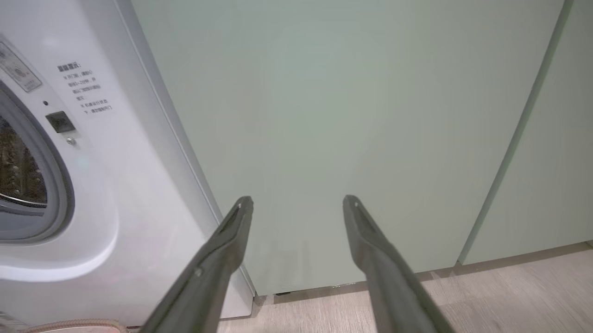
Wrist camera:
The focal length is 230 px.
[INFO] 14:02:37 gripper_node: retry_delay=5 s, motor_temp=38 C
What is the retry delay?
5 s
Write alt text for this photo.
A gripper's two dark fingers in front of pale green panels, beside a white front-loading machine.
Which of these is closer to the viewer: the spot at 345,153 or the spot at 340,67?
spot at 340,67
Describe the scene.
A white front-loading machine with a round door stands on the left, next to smooth pale green panels. The floor is light and wood-look, and two dark gripper fingers reach in from the bottom. Part of a pinkish rim shows at the lower left corner.
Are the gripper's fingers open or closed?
Open
